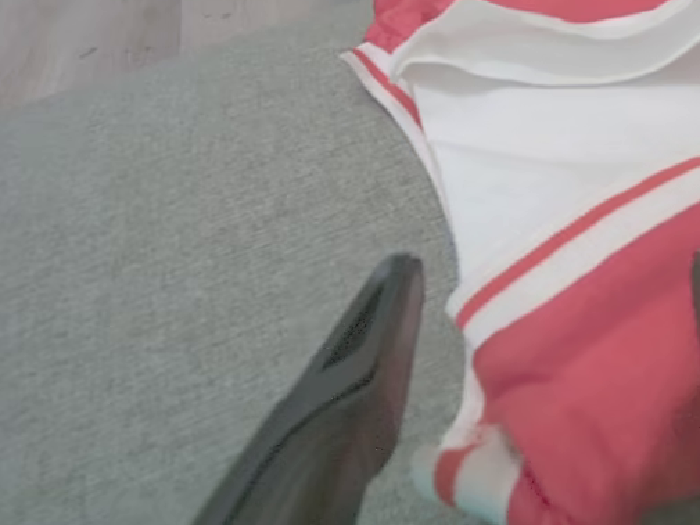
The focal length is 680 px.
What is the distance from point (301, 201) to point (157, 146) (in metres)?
0.066

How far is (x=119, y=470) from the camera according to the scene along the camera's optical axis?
5.50 inches

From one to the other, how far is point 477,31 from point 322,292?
0.266 feet

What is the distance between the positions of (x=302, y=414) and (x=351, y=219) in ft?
0.302

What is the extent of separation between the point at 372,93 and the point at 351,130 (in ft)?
0.054

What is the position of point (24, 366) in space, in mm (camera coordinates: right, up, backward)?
(-66, -22, -168)

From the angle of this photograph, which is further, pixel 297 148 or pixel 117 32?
pixel 117 32

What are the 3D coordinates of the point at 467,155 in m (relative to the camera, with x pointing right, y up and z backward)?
(0.028, 0.026, -0.160)

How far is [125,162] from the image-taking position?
0.730 ft

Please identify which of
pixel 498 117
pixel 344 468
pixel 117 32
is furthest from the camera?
pixel 117 32

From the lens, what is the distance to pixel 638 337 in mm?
105

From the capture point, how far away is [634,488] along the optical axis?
0.297 feet

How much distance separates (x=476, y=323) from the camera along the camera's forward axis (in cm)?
11.7

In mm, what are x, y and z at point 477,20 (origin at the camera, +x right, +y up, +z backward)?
(33, 65, -175)

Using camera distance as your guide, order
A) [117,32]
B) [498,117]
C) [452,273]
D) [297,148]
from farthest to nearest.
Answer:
[117,32], [297,148], [498,117], [452,273]

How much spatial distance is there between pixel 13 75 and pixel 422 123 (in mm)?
1224

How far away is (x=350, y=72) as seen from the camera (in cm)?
22.4

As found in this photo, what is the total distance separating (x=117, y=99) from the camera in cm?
27.0

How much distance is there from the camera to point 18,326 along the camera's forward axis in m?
0.179

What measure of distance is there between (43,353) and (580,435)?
0.399 feet

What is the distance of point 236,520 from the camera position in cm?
7.0

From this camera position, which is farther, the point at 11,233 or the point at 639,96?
the point at 11,233

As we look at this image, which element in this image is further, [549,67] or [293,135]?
[293,135]
